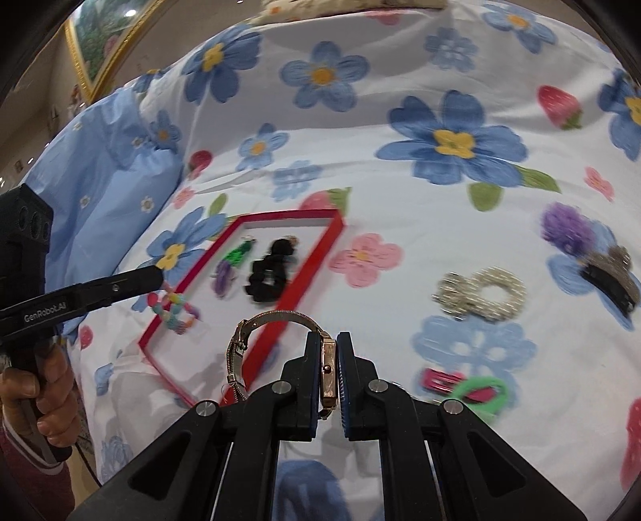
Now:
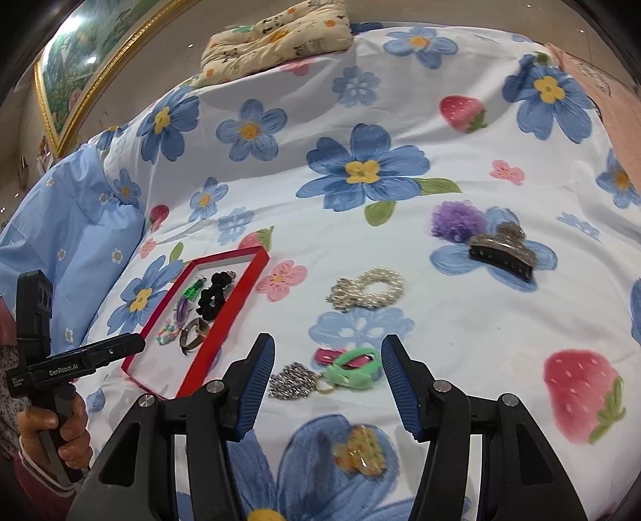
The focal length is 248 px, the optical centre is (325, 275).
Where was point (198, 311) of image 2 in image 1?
[248, 288]
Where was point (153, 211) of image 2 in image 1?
[193, 157]
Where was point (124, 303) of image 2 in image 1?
[150, 258]
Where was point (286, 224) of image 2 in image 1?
[367, 186]
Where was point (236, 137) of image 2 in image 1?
[306, 80]
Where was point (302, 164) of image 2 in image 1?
[382, 122]
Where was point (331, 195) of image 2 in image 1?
[421, 163]
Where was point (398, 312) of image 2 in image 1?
[519, 330]
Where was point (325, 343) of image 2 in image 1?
[434, 360]
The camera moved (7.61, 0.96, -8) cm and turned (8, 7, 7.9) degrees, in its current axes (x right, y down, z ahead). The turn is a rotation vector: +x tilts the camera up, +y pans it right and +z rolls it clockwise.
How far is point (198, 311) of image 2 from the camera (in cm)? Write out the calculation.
Same point in image 1: (248, 288)
Lens distortion: too large to triangulate
Estimated depth: about 35.2 cm
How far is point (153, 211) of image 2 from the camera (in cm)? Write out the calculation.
Same point in image 1: (193, 157)
Lens distortion: too large to triangulate
Estimated depth: about 67.3 cm
